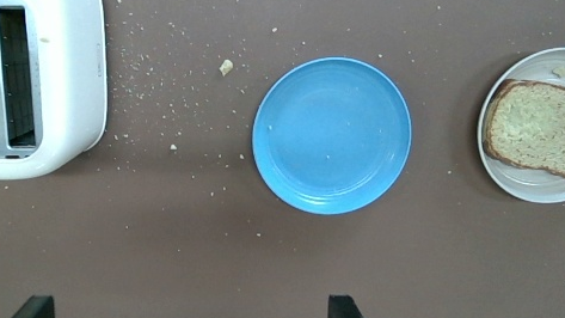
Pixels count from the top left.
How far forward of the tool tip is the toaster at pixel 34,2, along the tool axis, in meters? 0.259 m
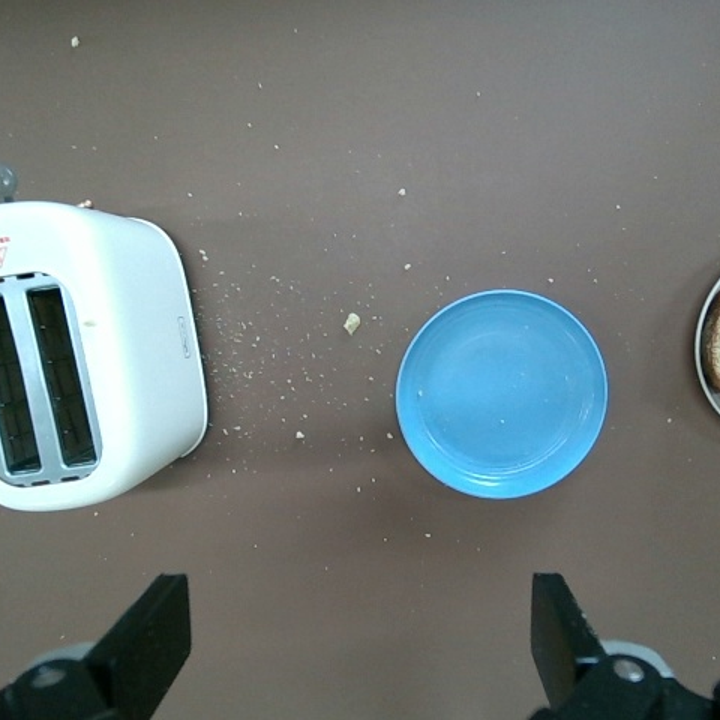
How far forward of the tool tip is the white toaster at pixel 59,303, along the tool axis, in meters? 0.268 m
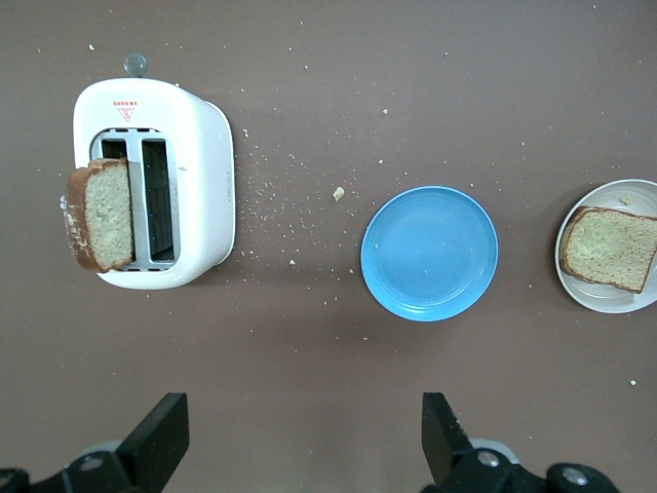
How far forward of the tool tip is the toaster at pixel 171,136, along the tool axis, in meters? 0.255 m
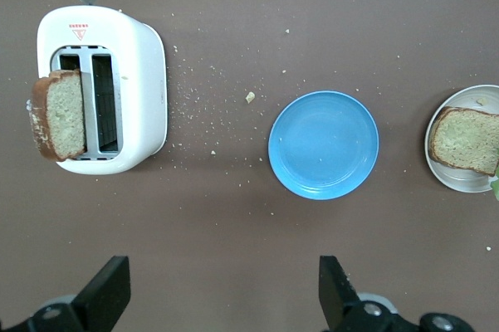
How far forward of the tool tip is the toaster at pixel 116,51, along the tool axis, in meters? 0.259 m
